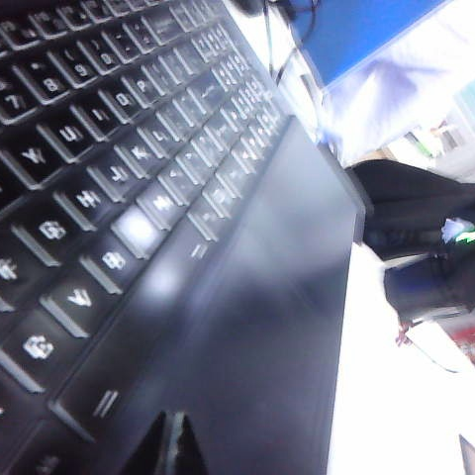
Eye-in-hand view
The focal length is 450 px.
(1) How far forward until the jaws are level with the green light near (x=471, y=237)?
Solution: The green light near (x=471, y=237): 31.3cm.
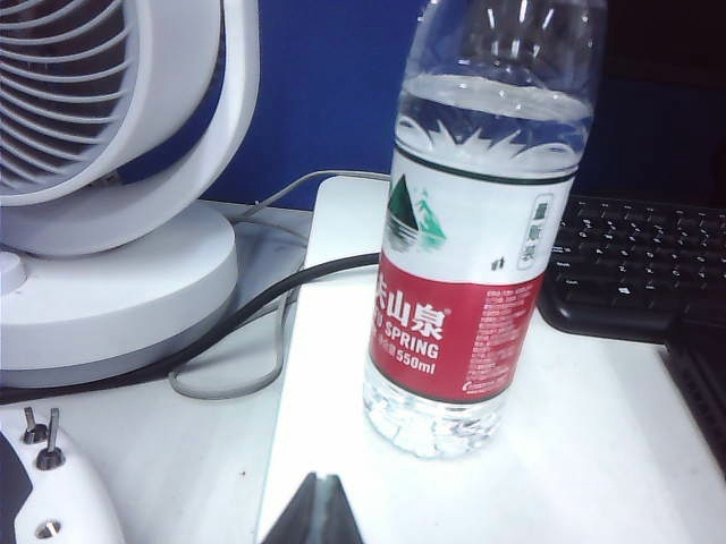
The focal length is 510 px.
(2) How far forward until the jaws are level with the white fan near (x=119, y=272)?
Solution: The white fan near (x=119, y=272): 16.8cm.
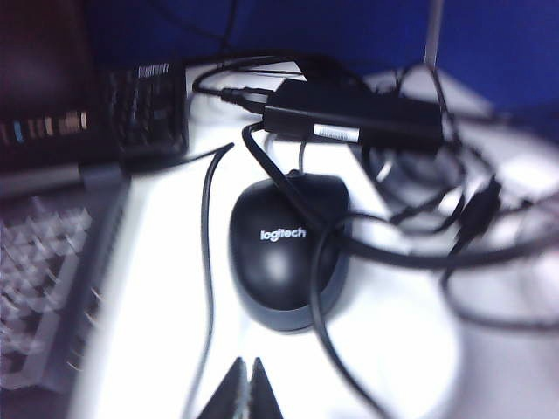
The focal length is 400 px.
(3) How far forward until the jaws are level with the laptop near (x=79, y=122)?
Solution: The laptop near (x=79, y=122): 16.5cm.
